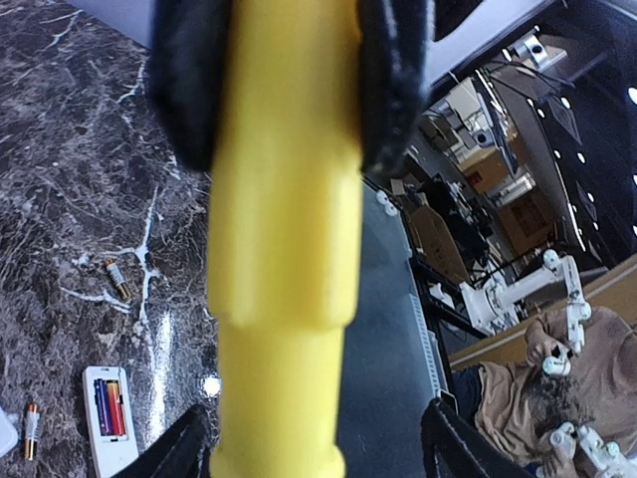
Okay, how far behind the point at 515,286 does the point at 449,211 sit?
(a) 151.2 centimeters (b) 244.8 centimeters
-> (b) 244.8 centimeters
Give the depth of the point at 41,388 relative to the camera.
(a) 19.2 centimeters (b) 41.8 centimeters (c) 91.3 centimeters (d) 8.8 centimeters
-> (a) 19.2 centimeters
What depth would a depth sensor at the camera report for the point at 442,448?
(a) 3.6 centimeters (b) 15.6 centimeters (c) 7.5 centimeters (d) 32.6 centimeters
-> (c) 7.5 centimeters
